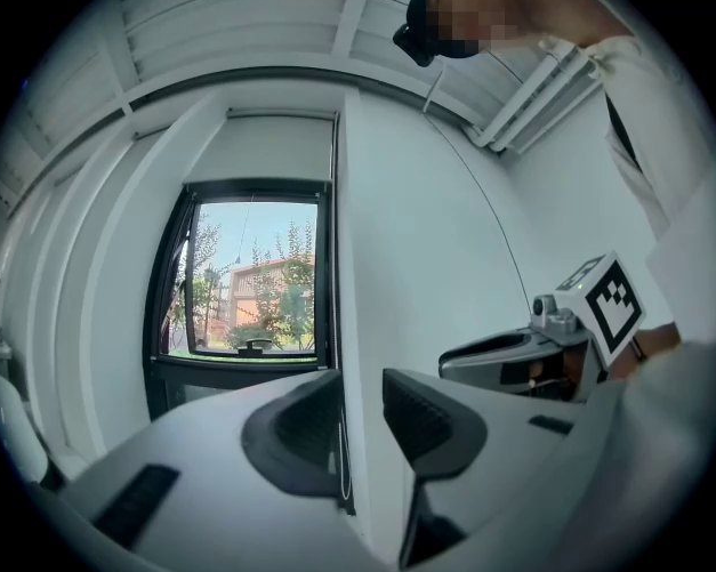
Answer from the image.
If you stretched a string from the surface at 404,138 straight to the blind seen at 281,151, how long would it be? (Unit: metres) Format: JSON
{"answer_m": 0.617}
What's the 3D distance the surface at 226,154 to the surface at 439,319? (Unit: metres) Format: JSON
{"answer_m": 1.189}
Is the surface at 350,239 or is the surface at 404,138 the farther one from the camera? Format: JSON
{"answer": "surface at 404,138"}
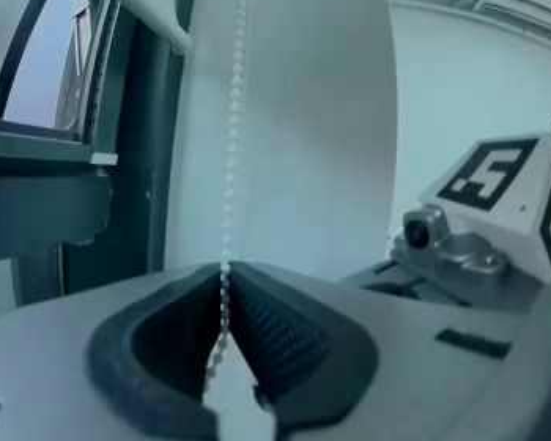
If you stretched a string from the surface at 54,276 straight to the surface at 115,16, how long would it be? (Unit: metres) Format: JSON
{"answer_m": 0.328}
What's the 3D distance the surface at 142,63 to the surface at 66,55? (Unit: metres) Format: JSON
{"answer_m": 0.124}
Is the surface at 115,16 or is the surface at 326,54 the farther one from the camera? Format: JSON
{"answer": "surface at 326,54"}
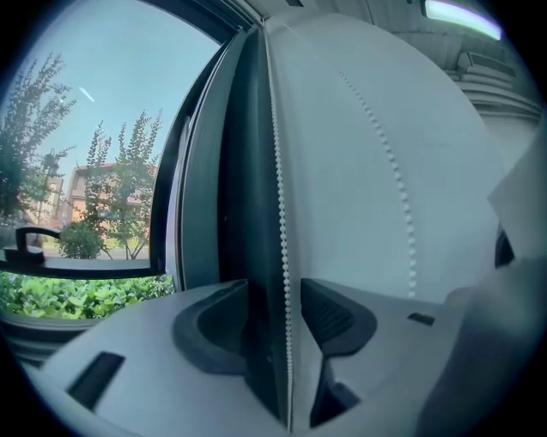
If you stretched a string from the surface at 361,266 straight to the surface at 262,247, how long would it be? (Unit: metres) Format: JSON
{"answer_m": 0.086}
What's the 3D distance the surface at 203,214 to the surface at 306,142? (Unit: metres) Format: JSON
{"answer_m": 0.122}
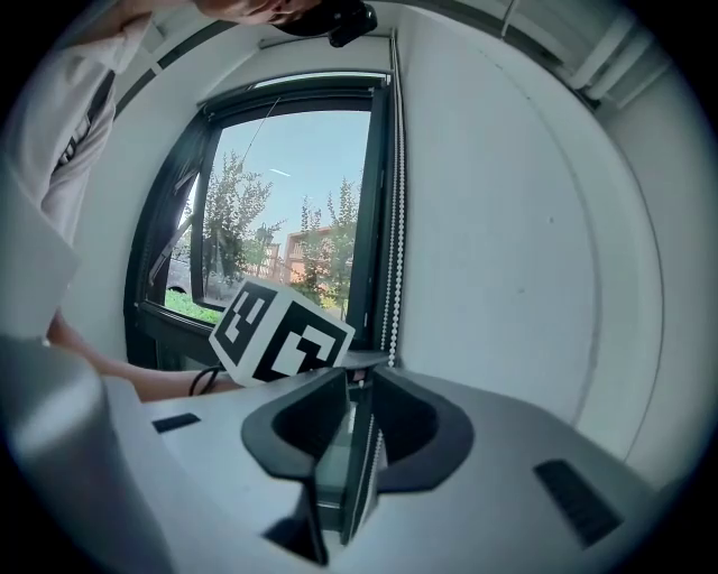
If you stretched a string from the surface at 379,136 straight to the surface at 392,207, how long would it be? (Unit: metres) Format: JSON
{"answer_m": 0.228}
What's the 3D distance the surface at 297,147 to the surface at 227,157? (Unit: metres) Format: JSON
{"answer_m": 0.312}
